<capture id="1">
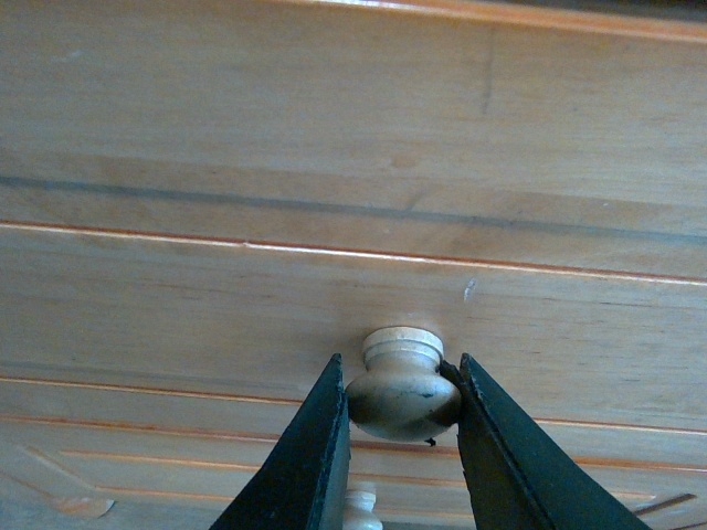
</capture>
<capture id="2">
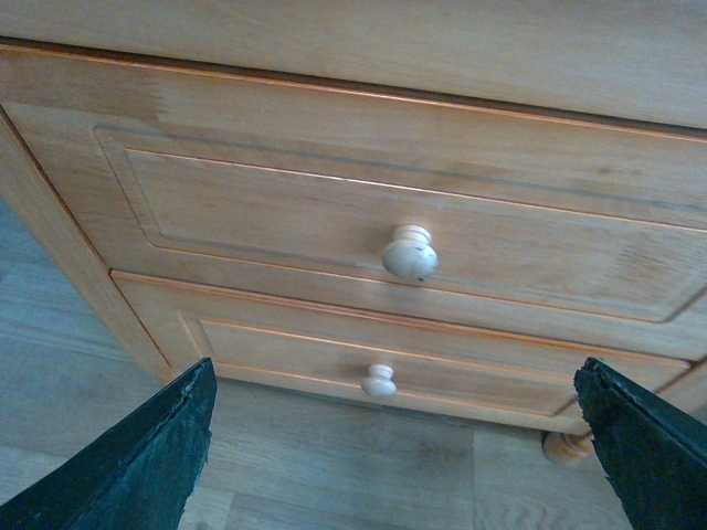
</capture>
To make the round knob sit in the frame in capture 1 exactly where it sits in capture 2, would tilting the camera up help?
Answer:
No.
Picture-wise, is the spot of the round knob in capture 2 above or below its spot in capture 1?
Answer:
Above.
